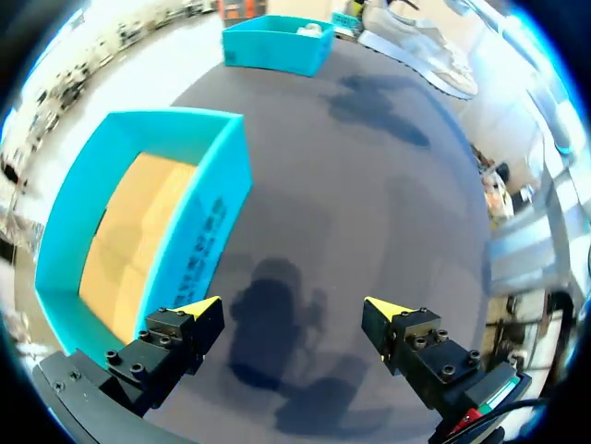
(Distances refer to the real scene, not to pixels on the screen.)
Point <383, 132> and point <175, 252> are 48 centimeters apart.
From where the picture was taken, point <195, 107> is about 37 centimeters away.
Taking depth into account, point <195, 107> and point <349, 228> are 45 centimeters apart.
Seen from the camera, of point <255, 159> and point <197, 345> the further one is point <255, 159>.
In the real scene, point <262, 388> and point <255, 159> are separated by 38 centimeters, point to point.
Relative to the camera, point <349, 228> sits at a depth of 31 centimeters.
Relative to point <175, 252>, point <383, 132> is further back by 25 centimeters.
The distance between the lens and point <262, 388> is 21 centimeters.
